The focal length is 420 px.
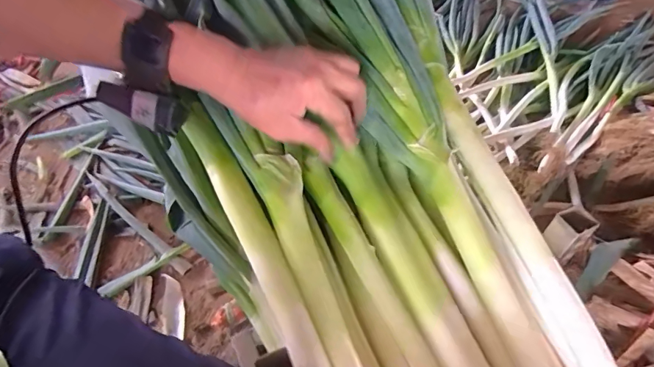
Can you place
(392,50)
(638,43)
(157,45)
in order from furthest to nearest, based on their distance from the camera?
(638,43) → (392,50) → (157,45)

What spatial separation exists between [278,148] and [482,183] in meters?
0.20

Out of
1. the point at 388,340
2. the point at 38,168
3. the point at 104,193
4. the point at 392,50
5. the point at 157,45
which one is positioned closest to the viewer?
the point at 157,45

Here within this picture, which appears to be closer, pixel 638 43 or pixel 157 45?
pixel 157 45

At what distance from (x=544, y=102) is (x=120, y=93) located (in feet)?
3.36

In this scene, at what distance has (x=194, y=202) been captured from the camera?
0.41m

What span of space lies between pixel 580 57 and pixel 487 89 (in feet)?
0.99

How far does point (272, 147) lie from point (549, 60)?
3.347ft

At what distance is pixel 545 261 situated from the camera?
37.8 cm

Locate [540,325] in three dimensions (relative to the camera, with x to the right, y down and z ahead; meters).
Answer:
(0.192, 0.128, 0.379)

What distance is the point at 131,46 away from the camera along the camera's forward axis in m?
0.34

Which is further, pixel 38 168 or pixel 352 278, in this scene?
pixel 38 168

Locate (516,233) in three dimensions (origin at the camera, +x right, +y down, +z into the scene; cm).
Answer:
(17.7, 4.7, 39.3)

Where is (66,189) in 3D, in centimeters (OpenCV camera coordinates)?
(-59.5, 1.3, 96.1)

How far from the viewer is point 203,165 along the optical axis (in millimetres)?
394

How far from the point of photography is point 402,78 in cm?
42.1

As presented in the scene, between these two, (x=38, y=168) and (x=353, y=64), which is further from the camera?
(x=38, y=168)

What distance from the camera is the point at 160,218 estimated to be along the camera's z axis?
87.0cm

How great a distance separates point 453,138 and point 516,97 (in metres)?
0.79

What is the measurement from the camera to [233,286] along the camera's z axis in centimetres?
51.6

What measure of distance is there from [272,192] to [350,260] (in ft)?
0.32

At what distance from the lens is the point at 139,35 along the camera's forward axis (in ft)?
1.09

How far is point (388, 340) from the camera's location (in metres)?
0.37
